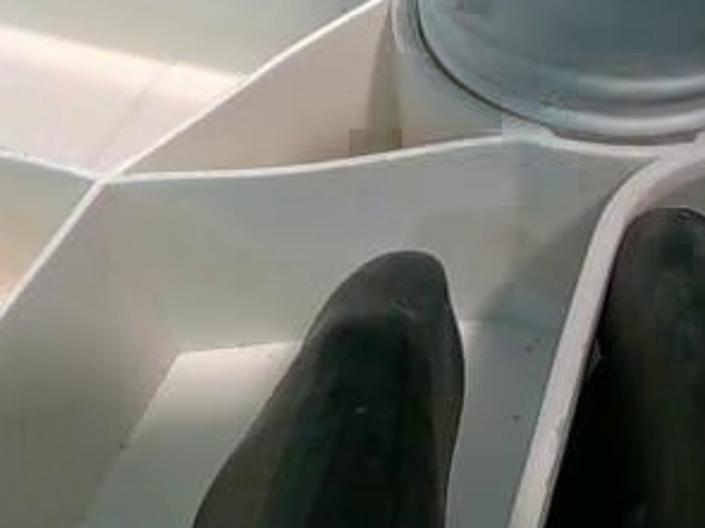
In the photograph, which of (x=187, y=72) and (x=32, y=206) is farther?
(x=187, y=72)

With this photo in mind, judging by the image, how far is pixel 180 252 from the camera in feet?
0.377

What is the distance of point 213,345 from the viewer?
13.0 centimetres

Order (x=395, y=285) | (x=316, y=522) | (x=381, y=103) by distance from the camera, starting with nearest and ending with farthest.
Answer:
(x=316, y=522) → (x=395, y=285) → (x=381, y=103)

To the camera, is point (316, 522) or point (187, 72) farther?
point (187, 72)

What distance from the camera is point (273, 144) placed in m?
0.119

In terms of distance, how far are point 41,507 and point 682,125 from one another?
0.080 meters

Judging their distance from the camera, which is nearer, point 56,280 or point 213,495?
point 213,495

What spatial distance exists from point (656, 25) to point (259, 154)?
5.0 cm

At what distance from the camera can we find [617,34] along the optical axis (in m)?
0.091

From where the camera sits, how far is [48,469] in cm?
11.2

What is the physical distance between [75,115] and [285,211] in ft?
0.245

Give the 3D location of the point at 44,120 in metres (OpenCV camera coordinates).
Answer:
(-0.051, -0.024, 0.168)

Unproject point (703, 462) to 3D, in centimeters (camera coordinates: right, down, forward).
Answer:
(2.4, 1.4, 6.7)

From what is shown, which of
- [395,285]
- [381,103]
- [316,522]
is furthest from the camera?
[381,103]

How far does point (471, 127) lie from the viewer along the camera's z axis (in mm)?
105

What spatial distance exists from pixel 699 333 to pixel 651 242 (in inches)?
0.71

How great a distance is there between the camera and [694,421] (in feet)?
0.228

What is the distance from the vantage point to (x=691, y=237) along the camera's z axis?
88 millimetres

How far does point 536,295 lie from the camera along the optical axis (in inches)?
4.64

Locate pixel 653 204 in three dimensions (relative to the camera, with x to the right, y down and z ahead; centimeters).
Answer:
(3.1, -0.6, 9.7)
